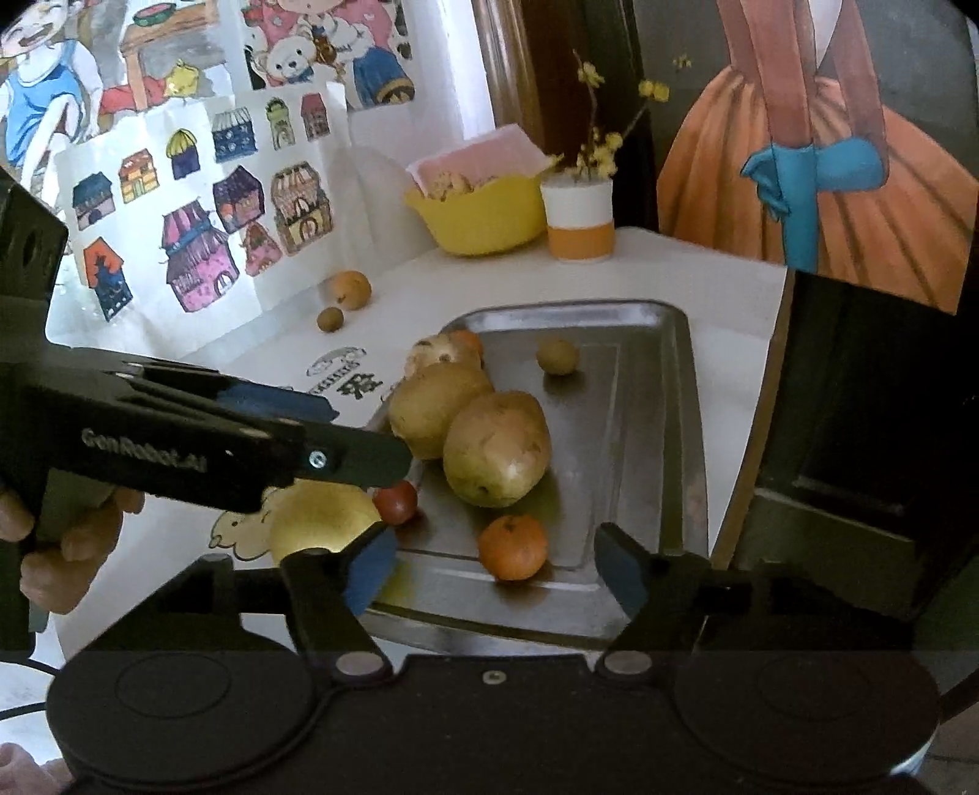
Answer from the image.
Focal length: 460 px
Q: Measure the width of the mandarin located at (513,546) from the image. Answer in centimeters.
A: 3.0 cm
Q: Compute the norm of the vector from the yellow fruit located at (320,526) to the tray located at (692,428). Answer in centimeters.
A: 18.7 cm
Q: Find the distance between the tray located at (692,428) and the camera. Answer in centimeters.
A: 22.4 cm
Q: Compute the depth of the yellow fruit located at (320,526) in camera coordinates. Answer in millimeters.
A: 182 mm
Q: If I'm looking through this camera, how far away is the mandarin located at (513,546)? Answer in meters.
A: 0.183 m
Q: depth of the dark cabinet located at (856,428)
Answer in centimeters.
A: 70.9 cm
